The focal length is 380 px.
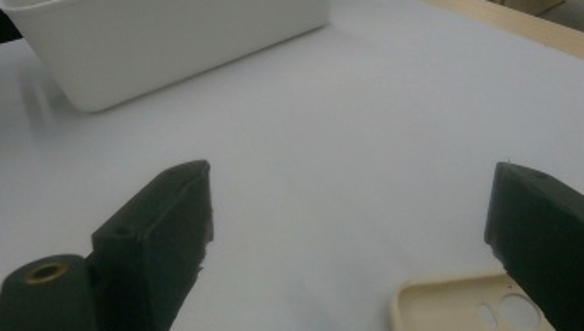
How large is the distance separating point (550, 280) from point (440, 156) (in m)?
0.184

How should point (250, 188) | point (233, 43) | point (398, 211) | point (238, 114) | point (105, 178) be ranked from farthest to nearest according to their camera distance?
point (233, 43) > point (238, 114) > point (105, 178) > point (250, 188) > point (398, 211)

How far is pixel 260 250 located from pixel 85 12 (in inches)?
8.25

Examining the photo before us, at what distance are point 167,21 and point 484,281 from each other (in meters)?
0.287

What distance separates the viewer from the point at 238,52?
1.158ft

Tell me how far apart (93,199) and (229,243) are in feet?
0.341

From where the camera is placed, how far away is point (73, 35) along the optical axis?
0.900 feet

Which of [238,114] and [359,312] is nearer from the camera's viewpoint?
[359,312]

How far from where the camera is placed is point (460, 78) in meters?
0.309

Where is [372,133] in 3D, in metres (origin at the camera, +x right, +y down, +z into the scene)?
(0.060, -0.023, 0.271)

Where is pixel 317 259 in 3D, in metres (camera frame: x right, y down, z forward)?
(0.014, 0.051, 0.205)

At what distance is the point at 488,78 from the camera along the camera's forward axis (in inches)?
12.00

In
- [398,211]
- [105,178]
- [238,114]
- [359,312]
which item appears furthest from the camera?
[238,114]

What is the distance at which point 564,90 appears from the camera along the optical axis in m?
0.284

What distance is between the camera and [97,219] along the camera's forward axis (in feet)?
0.793

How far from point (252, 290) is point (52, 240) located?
0.428 ft

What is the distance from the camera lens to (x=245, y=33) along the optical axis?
346 millimetres

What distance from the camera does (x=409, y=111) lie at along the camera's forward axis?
0.935 ft

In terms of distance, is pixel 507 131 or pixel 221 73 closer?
pixel 507 131

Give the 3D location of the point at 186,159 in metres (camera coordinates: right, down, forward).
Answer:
(-0.074, -0.004, 0.272)

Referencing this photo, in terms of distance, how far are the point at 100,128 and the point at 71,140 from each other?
2.2 cm

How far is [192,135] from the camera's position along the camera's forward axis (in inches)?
11.46

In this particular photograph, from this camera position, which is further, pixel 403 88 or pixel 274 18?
pixel 274 18
